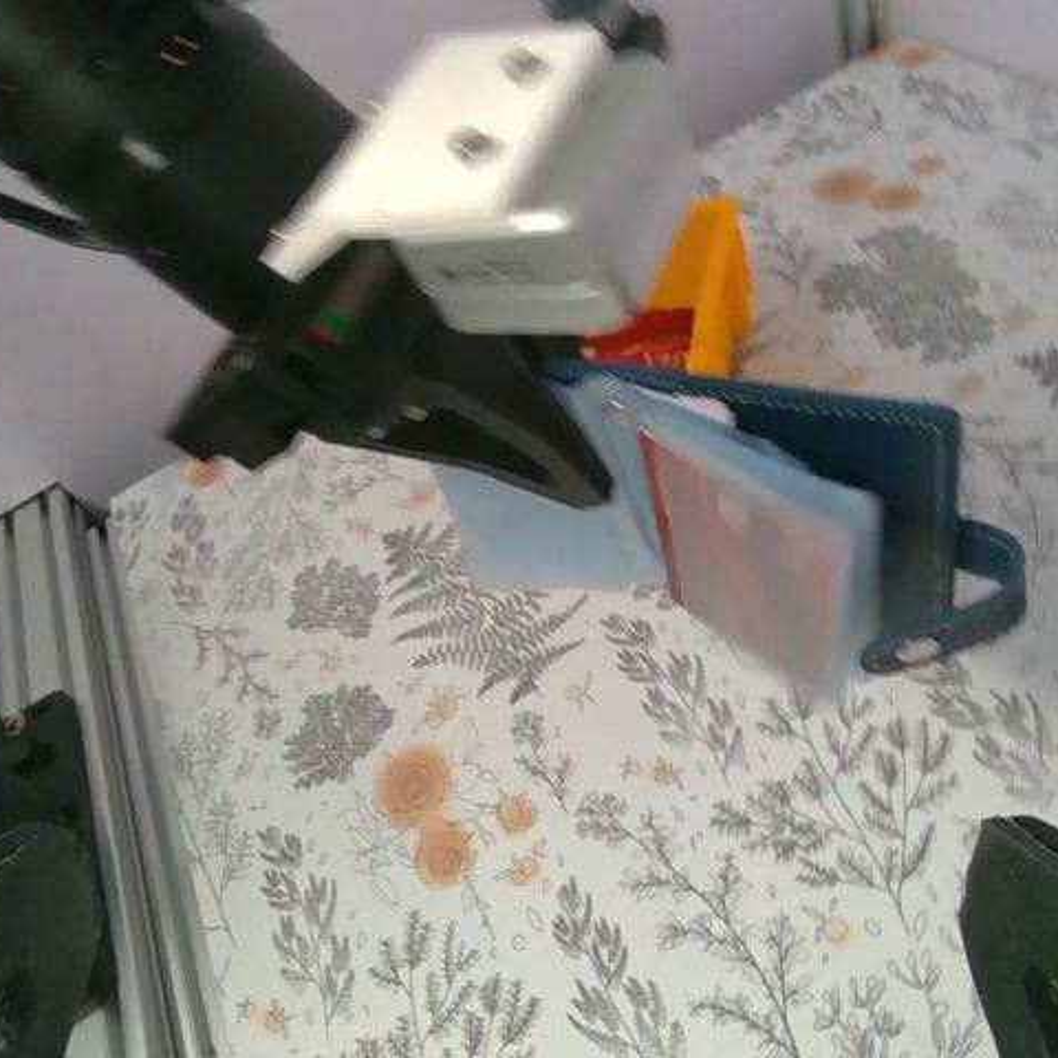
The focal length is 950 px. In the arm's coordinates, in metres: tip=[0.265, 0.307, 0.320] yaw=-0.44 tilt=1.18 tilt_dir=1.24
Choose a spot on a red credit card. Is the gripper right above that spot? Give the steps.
Red credit card: at (728, 543)
Going straight down, the gripper lands: below the picture
Error right in the picture ≈ 0.021 m
Error up in the picture ≈ 0.110 m
Picture right, in the arm's axes = (cos(yaw), sin(yaw)) = (cos(-0.44), sin(-0.44)) = (0.905, -0.426)
Picture up, in the arm's axes = (-sin(yaw), cos(yaw)) = (0.426, 0.905)
Move = error right × picture right + error up × picture up = 0.021 × (0.905, -0.426) + 0.110 × (0.426, 0.905) = (0.066, 0.091) m
Target = tip + move = (0.265, 0.307) + (0.066, 0.091) = (0.331, 0.398) m
Length of the move = √(0.066² + 0.091²) = 0.112 m
Lined up (within 0.02 m)? 0.112 ≥ 0.02, so no
